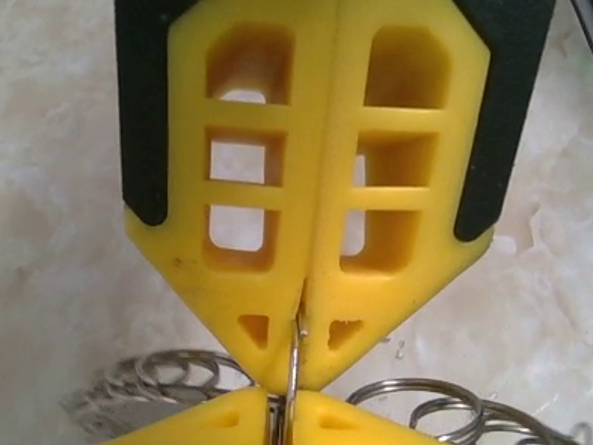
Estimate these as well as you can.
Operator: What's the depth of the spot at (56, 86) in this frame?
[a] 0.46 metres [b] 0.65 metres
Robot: a
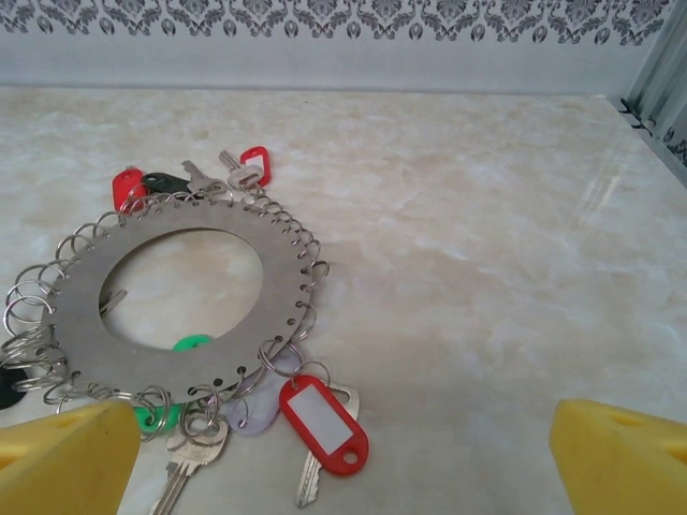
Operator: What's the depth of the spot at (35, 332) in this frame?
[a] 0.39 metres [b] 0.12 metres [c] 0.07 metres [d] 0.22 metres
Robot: d
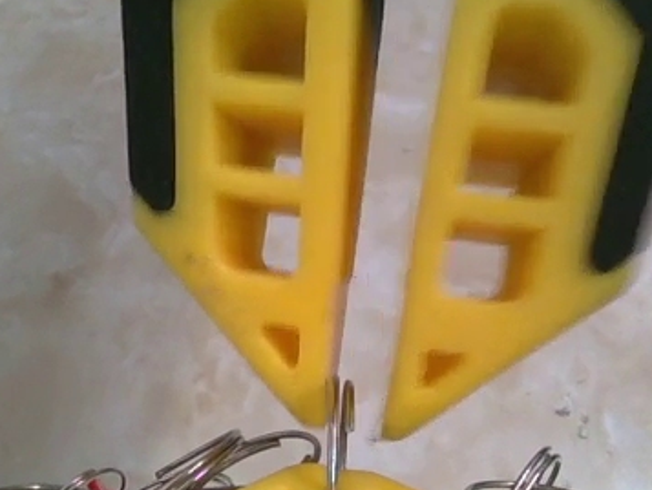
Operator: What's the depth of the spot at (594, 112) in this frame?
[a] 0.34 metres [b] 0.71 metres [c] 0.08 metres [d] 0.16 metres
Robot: c
